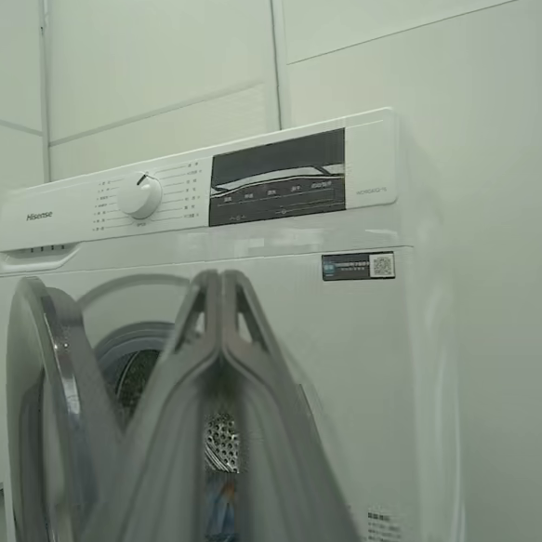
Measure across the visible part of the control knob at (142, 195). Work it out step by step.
Real span ≈ 5.6 cm
Edges: (124, 212), (159, 181)
Span in the image = sqrt((159 - 124)^2 + (212 - 181)^2) = 47 px
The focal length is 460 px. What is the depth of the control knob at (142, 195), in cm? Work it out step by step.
Depth = focal length * real span / span in the image = 460 * 5.6 / 47 = 54.8 cm
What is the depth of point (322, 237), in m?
0.42
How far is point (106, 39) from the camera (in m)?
1.52
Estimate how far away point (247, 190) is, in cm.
47.5
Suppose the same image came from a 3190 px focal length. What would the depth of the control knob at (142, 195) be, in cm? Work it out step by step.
Depth = focal length * real span / span in the image = 3190 * 5.6 / 47 = 380.1 cm
